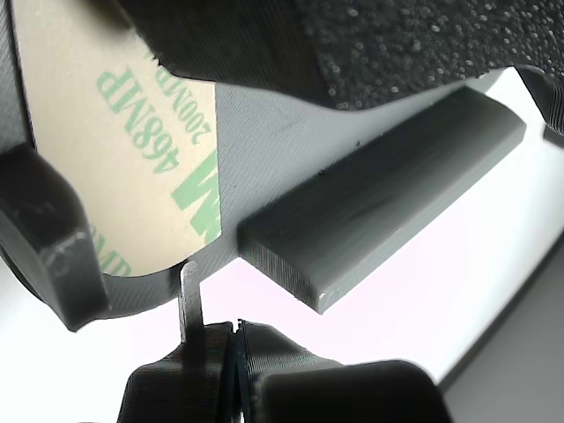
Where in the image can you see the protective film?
[132, 150]

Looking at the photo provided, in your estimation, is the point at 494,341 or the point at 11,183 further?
the point at 494,341

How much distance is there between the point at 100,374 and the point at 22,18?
8.9 centimetres

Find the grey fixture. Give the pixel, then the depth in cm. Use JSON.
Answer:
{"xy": [265, 142], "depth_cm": 10.7}

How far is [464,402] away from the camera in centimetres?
69.7

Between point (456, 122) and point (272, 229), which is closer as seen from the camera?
point (272, 229)

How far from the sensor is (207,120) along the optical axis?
0.09m

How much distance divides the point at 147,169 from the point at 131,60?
0.060 feet

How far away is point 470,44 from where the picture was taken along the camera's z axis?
0.06m

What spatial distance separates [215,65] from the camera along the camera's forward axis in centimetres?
6.1

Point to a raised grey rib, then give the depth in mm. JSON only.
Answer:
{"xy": [379, 194], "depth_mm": 123}

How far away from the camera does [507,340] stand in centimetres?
74.7

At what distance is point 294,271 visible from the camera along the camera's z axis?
0.11m

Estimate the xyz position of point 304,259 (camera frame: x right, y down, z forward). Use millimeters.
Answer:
(2, 6, 108)

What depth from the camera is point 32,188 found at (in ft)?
0.20

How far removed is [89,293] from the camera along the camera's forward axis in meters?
0.06

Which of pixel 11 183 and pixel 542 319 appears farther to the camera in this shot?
pixel 542 319

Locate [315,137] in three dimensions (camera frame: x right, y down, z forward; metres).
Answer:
(0.005, -0.017, 0.119)

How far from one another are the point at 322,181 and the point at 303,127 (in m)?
0.01

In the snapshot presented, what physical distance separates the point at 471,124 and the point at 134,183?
0.305 ft
